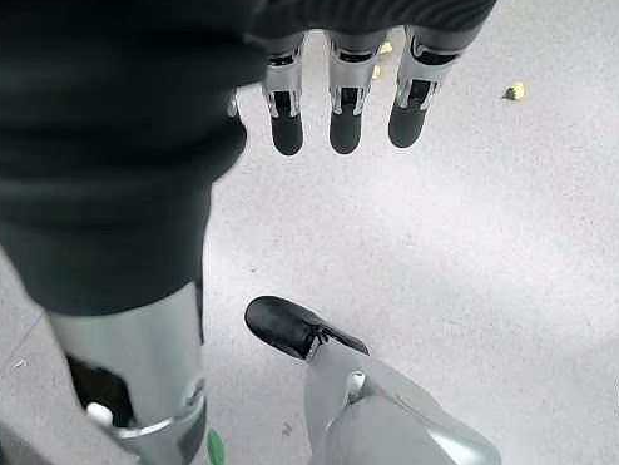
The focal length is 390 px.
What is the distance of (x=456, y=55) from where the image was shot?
132 mm

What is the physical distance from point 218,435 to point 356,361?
1.087ft

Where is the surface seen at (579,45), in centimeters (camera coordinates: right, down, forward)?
(42.1, -29.1, 64.5)

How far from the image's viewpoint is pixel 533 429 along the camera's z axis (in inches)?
21.12

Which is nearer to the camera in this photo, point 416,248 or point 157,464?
point 157,464

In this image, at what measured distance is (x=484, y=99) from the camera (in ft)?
2.080

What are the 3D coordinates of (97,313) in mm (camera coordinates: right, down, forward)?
(-37, 14, 67)

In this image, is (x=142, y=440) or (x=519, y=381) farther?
(x=519, y=381)

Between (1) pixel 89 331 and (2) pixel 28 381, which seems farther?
(2) pixel 28 381

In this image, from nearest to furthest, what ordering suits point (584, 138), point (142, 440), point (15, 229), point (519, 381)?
point (15, 229) → point (142, 440) → point (519, 381) → point (584, 138)

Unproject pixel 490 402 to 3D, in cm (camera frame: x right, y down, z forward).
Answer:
(24.6, 23.3, 54.4)

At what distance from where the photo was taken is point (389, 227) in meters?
0.598

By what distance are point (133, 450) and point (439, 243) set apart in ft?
1.816

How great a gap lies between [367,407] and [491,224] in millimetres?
459

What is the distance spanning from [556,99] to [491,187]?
17.4 cm

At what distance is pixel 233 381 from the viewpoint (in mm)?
556

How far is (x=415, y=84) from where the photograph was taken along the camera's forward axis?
0.151m

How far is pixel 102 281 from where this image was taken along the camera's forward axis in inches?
2.52

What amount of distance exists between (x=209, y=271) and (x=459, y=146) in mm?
427

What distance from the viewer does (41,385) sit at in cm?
56.0

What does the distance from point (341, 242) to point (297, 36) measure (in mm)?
473

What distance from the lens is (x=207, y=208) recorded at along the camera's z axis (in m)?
0.070

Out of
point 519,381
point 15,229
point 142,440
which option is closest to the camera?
point 15,229
